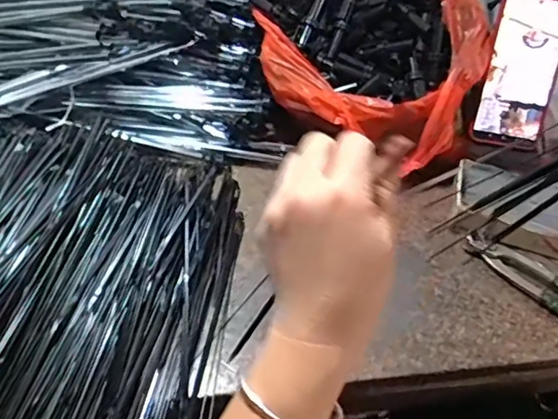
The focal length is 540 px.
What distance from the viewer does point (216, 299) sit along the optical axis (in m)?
0.517

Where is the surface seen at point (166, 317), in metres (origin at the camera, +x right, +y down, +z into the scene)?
(-0.100, 0.096, 0.488)

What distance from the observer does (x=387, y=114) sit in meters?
0.587

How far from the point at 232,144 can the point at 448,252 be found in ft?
0.898

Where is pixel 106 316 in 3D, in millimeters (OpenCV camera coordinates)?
(-147, 91, 468)

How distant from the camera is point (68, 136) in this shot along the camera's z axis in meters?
0.556

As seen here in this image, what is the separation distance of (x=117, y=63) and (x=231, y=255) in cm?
25.9

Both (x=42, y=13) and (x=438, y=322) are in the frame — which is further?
(x=42, y=13)

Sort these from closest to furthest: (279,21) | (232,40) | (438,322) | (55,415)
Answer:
(55,415) → (438,322) → (279,21) → (232,40)

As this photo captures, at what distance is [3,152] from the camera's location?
0.513 m

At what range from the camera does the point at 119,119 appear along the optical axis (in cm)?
62.6

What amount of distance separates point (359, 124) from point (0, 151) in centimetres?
36.1

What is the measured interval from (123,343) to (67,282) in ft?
0.243

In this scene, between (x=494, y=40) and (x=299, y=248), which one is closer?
(x=299, y=248)

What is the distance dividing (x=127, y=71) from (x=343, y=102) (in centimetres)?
26.3

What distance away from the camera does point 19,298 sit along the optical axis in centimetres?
45.5

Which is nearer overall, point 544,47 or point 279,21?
point 544,47

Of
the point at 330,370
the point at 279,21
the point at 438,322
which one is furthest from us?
the point at 279,21

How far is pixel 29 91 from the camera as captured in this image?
56.9 cm

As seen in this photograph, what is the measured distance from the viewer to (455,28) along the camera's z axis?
0.603m

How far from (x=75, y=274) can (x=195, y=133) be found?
0.229 metres

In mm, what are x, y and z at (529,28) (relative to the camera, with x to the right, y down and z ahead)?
(270, -195, 578)

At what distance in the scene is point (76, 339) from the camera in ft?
1.477
